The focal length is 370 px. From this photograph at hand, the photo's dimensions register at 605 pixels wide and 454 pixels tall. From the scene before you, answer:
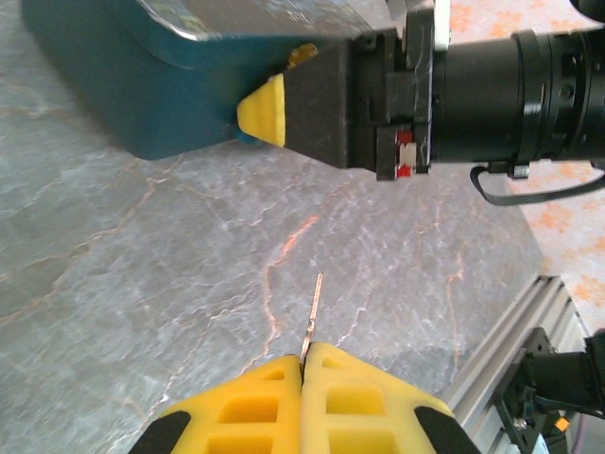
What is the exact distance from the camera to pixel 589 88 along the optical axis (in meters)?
0.145

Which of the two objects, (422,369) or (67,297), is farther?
(422,369)

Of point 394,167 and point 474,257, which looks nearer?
point 394,167

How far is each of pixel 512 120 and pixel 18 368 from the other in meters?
0.236

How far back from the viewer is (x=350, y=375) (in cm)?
7.7

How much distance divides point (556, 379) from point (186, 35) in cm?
49.1

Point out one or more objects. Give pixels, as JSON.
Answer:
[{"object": "key", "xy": [315, 305]}]

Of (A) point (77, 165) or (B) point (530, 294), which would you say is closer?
(A) point (77, 165)

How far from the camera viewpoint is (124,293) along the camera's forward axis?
0.195 metres

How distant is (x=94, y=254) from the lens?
0.629 feet

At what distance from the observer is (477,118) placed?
16.1 cm

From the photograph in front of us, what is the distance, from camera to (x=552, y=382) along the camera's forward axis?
0.412 meters

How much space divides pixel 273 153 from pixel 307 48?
11.4cm

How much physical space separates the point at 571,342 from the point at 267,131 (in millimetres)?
664

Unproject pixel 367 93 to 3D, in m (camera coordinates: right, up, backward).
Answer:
(0.033, 0.064, -0.177)

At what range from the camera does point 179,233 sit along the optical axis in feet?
0.743

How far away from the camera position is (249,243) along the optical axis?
25.7 centimetres

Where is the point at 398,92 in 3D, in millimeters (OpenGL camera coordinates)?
(40, 54, -147)
